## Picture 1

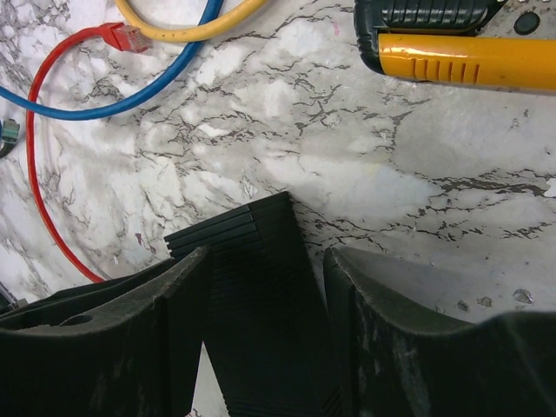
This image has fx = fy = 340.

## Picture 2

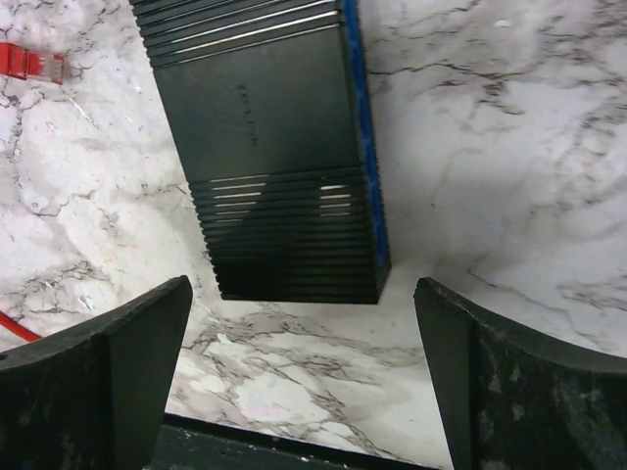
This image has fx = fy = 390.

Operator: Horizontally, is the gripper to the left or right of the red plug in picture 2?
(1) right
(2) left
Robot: (1) right
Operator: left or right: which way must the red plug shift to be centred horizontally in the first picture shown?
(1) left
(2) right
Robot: (2) right
